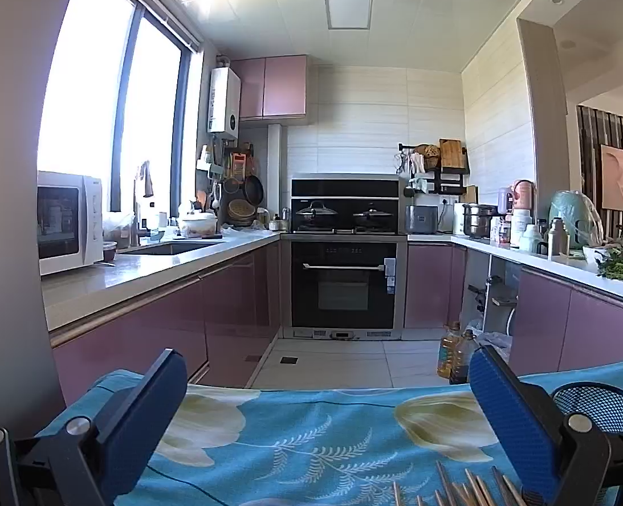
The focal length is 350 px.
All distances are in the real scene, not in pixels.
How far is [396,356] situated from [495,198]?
132.0 cm

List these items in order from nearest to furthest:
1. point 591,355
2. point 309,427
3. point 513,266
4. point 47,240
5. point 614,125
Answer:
point 309,427 → point 47,240 → point 591,355 → point 513,266 → point 614,125

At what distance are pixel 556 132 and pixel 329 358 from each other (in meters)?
1.996

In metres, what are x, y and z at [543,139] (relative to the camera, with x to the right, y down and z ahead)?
(1.302, -0.645, 1.593)

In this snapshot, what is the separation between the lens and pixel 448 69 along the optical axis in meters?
2.669

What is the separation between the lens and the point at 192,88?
223.3 cm

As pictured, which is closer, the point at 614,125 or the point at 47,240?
the point at 47,240

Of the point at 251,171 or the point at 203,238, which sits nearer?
the point at 203,238

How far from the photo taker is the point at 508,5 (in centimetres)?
149.8

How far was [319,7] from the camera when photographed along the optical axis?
6.071 ft

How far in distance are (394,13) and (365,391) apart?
2.322m

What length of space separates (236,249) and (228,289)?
17.8 cm

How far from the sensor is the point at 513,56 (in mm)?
1680

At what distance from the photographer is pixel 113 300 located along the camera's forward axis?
65.0cm

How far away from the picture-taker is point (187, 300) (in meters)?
1.045

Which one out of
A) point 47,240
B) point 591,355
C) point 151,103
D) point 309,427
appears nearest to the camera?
point 309,427

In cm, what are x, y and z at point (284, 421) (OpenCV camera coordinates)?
(-3.0, 18.1, 34.6)

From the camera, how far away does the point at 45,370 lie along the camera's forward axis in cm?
35.1

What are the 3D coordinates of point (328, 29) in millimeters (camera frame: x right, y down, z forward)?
(102, -1604, 2161)

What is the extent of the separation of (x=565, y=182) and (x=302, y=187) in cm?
198.5

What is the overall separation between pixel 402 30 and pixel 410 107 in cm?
83.1

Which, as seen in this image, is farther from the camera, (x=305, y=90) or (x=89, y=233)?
(x=305, y=90)

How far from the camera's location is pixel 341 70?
284.5 centimetres
